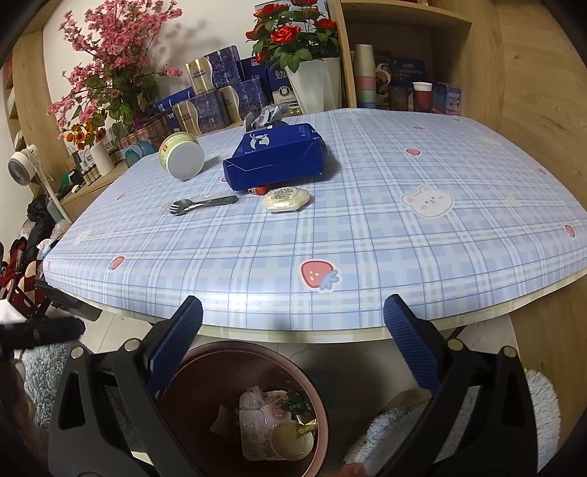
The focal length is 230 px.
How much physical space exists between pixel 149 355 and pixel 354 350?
61.2cm

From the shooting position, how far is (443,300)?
0.140m

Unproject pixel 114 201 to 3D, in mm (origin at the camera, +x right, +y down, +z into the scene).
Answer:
(-432, -82, 413)

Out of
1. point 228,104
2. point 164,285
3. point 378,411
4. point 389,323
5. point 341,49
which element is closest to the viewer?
point 389,323

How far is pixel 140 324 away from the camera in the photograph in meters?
0.716

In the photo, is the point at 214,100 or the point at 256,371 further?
the point at 214,100

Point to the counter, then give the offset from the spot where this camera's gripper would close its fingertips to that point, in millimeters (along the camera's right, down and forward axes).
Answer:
(367, 239), offset (63, -33, 62)

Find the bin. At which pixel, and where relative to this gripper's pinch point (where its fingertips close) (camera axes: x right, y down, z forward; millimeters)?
[319,396], offset (29, 156, 89)

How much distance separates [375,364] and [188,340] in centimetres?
58.8

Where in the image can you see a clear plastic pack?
[253, 422]

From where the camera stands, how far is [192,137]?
362 millimetres

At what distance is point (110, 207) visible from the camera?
0.389 meters

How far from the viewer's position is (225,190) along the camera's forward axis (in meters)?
0.305

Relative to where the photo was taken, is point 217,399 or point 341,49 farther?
point 341,49

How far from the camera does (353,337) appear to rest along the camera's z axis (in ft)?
0.501

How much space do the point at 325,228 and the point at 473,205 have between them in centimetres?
17.7

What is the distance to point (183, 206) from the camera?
28.3 cm

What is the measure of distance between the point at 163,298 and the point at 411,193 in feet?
0.939

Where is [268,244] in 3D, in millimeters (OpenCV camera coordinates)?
(-24, 9, 208)

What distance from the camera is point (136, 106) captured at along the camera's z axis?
2.650ft
